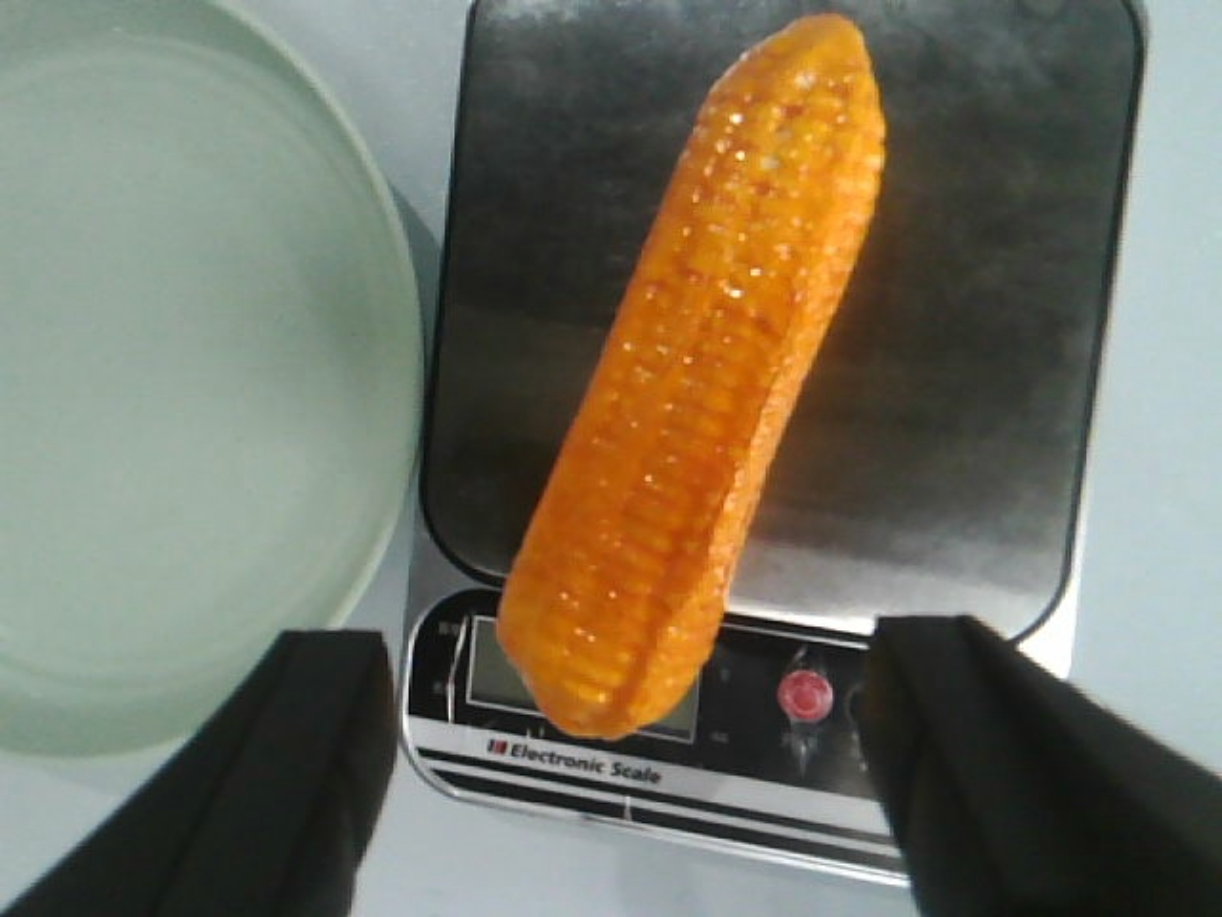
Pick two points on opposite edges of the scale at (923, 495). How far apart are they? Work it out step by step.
Physical size ~ 13.6 cm
Edge pixels: (433, 378), (1085, 450)
Size in the image = sqrt((1085 - 433)**2 + (450 - 378)**2) = 656 px
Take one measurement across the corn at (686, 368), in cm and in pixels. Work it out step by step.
Physical size ~ 3.4 cm
Edge pixels: (608, 339), (791, 407)
Size in the image = sqrt((791 - 608)**2 + (407 - 339)**2) = 195 px
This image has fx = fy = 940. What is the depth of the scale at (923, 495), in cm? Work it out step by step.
Distance from the camera = focal length * physical size / size in the image = 940 * 13.6 / 656 = 19.5 cm
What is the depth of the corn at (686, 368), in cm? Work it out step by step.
Distance from the camera = focal length * physical size / size in the image = 940 * 3.4 / 195 = 16.4 cm
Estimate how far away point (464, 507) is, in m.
0.209
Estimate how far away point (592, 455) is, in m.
0.165
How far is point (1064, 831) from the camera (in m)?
0.088
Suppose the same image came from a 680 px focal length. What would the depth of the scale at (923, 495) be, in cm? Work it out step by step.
Distance from the camera = focal length * physical size / size in the image = 680 * 13.6 / 656 = 14.1 cm
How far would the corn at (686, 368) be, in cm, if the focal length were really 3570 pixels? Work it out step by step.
Distance from the camera = focal length * physical size / size in the image = 3570 * 3.4 / 195 = 62.2 cm
